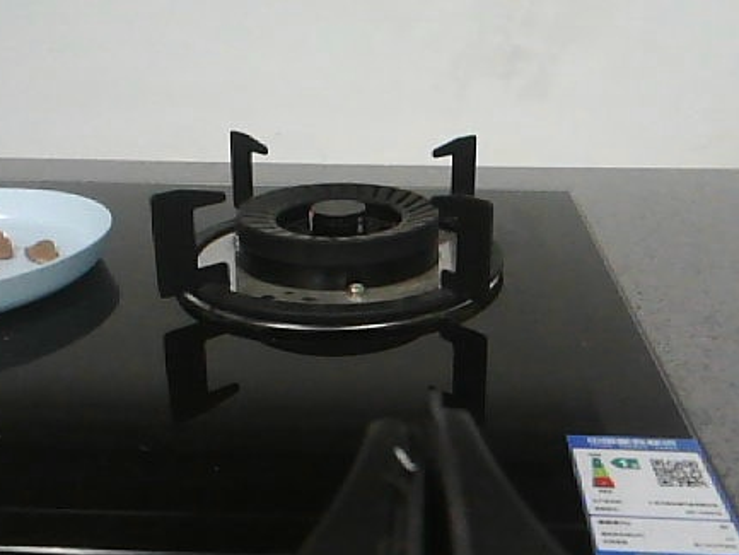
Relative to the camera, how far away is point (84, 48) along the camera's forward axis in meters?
0.715

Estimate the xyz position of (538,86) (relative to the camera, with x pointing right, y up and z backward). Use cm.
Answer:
(14.2, 16.0, -69.6)

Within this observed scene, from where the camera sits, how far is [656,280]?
462 millimetres

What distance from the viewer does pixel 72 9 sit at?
27.70 inches

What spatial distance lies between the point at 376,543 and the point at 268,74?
66.6cm

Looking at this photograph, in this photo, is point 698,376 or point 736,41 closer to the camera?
point 698,376

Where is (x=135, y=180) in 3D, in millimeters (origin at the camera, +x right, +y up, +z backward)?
(-182, 76, -664)

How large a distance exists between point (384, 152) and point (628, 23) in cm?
22.8

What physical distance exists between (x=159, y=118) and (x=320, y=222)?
349 millimetres

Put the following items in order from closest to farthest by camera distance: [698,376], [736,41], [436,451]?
[436,451]
[698,376]
[736,41]

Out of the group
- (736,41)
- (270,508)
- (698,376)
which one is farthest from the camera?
(736,41)

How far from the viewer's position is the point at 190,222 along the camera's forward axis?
1.286 ft

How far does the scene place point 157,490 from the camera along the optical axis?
0.278m

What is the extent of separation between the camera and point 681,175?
668 mm

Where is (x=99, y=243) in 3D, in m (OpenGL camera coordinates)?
(-0.142, 0.018, -0.451)

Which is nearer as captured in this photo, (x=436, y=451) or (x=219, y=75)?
(x=436, y=451)

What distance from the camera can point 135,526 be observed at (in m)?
0.263

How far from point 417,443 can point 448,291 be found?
0.997ft

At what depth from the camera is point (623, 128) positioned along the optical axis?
70.4cm

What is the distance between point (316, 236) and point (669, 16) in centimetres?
41.1

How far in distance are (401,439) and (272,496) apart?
0.181m

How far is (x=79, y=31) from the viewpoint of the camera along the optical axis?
0.710 m

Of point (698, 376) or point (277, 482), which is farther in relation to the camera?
point (698, 376)
